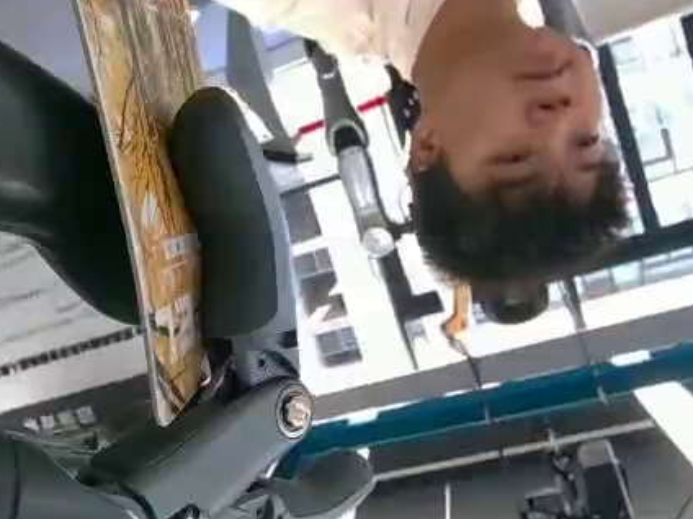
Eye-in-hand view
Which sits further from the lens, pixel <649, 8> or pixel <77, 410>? Pixel <77, 410> is farther.
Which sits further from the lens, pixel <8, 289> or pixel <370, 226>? Pixel <8, 289> is farther.
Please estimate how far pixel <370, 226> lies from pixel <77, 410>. Close to 4.5 meters.
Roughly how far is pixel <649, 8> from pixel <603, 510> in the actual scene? Approximately 1.8 meters.
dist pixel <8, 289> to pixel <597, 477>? The distance is about 5.0 meters.
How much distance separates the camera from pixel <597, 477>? I'd estimate 2.0 meters.
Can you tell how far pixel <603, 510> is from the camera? It's roughly 2.0 meters from the lens.
